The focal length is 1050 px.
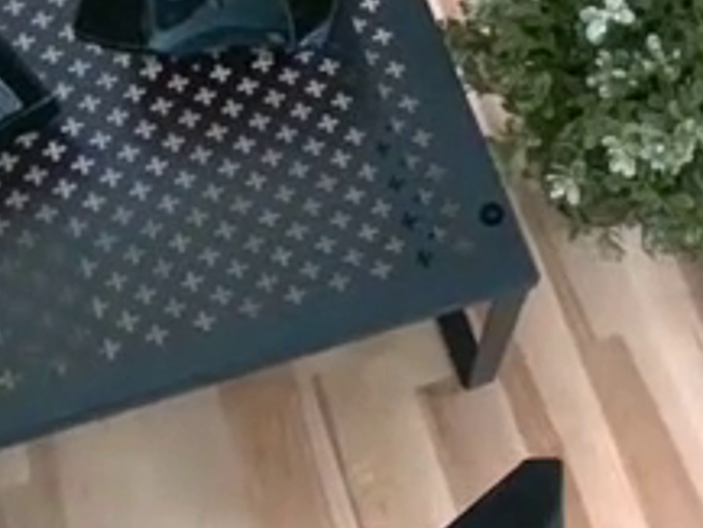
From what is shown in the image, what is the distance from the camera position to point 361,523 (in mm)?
506

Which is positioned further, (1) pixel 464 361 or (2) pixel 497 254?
(1) pixel 464 361

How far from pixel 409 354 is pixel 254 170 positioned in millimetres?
166

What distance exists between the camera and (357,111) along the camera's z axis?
41.8 centimetres

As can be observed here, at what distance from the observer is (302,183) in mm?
406

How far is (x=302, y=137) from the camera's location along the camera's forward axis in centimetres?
41.4

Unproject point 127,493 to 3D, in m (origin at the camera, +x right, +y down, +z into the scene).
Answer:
(-0.100, 0.107, 0.513)

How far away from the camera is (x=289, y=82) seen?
1.392 ft

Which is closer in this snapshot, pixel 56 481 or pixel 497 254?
pixel 497 254

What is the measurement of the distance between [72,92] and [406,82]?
0.122m

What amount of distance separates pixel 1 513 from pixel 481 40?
0.300m

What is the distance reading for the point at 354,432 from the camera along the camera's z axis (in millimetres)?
524

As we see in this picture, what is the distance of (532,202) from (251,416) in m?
0.186

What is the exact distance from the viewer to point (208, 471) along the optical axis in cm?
51.7

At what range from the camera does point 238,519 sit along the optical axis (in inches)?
19.97

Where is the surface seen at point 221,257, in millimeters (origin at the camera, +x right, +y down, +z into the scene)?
(-44, -2, 394)

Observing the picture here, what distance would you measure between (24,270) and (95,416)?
0.057 metres

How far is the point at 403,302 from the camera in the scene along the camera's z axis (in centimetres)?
38.7

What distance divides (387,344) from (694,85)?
211 mm

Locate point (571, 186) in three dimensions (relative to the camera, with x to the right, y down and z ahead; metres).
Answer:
(0.090, -0.032, 0.423)
